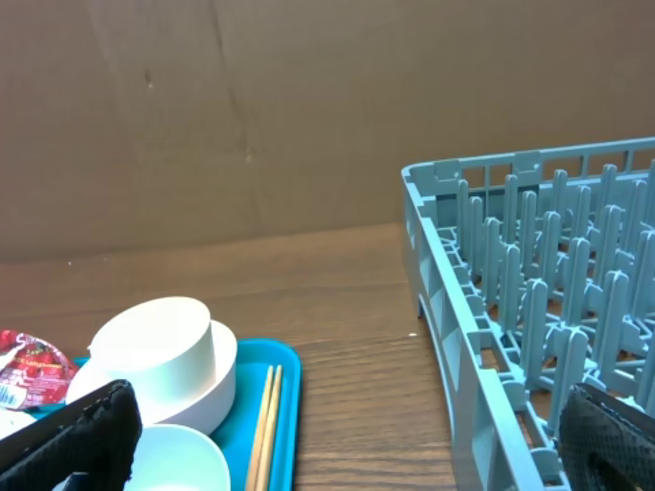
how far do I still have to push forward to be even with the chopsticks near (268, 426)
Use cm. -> Estimated 16.1 centimeters.
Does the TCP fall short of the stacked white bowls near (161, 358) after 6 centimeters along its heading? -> yes
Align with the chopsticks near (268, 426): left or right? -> That's left.
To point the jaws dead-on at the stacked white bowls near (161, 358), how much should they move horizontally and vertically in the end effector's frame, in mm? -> It's 116 millimeters left and 106 millimeters down in the gripper's frame.
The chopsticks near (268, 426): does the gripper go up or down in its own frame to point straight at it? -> For pointing at the chopsticks near (268, 426), the required vertical shift in the end effector's frame is down.
